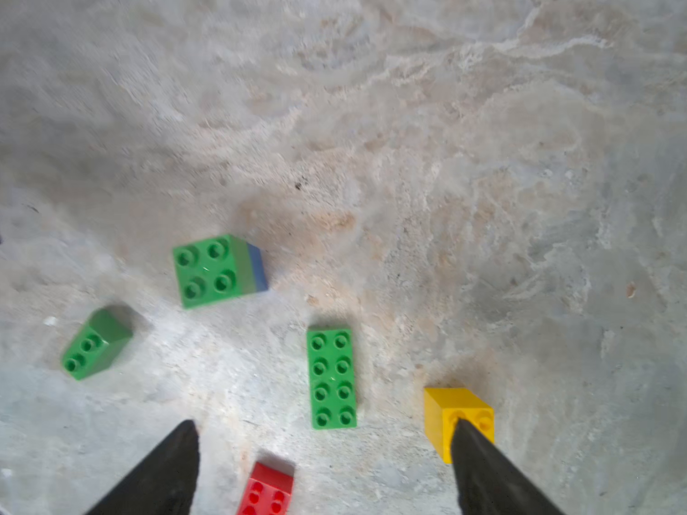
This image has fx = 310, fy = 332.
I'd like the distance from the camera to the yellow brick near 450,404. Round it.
20 centimetres
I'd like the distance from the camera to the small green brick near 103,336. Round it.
21 centimetres
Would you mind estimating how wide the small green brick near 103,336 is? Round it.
3 centimetres
